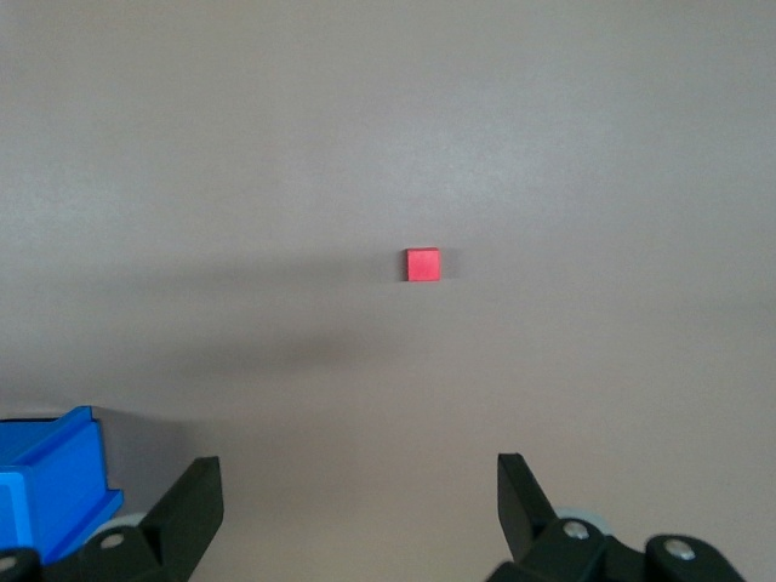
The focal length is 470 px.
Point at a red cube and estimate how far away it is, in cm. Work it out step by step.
Location: (424, 261)
Edges: (406, 264), (440, 264)
Size in the image = 440 - 406 = 34 px
Physical size ≈ 3.8 cm
Distance from the camera = focal length * physical size / size in the image = 470 * 3.8 / 34 = 52.5 cm
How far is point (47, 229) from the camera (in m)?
0.54
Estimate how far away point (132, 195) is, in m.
0.54
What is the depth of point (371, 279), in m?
0.56
